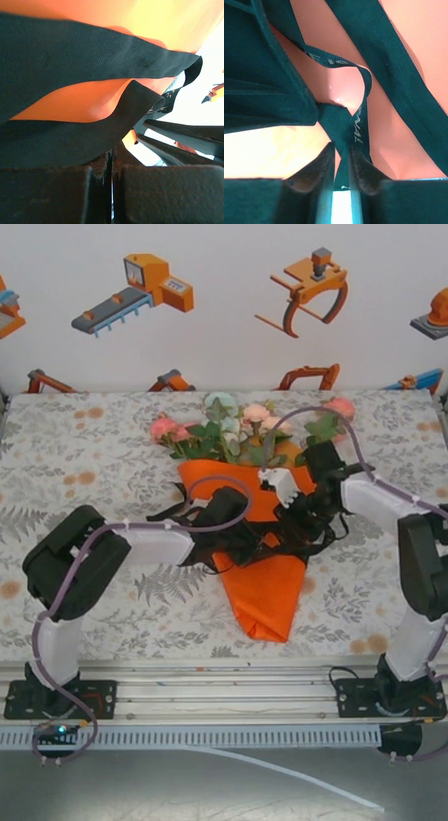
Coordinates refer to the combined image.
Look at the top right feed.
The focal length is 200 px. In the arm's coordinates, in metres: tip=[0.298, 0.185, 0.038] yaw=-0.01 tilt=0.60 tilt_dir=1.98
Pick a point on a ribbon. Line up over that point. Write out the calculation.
Ribbon: at (404, 86)
Spot straight below the gripper: (346, 140)
Error right in the picture ~ 0.041 m
Error up in the picture ~ 0.045 m
Picture right, in the arm's axes = (cos(yaw), sin(yaw)) = (cos(-0.01), sin(-0.01)) = (1.000, -0.010)
Picture up, in the arm's axes = (-sin(yaw), cos(yaw)) = (0.010, 1.000)
Move = error right * picture right + error up * picture up = 0.041 * (1.000, -0.010) + 0.045 * (0.010, 1.000) = (0.041, 0.045) m
Target = tip + move = (0.298, 0.185) + (0.041, 0.045) = (0.339, 0.230) m
Length of the move = sqrt(0.041**2 + 0.045**2) = 0.061 m
Lined up before the move (within 0.02 m)? 0.061 >= 0.02, so no
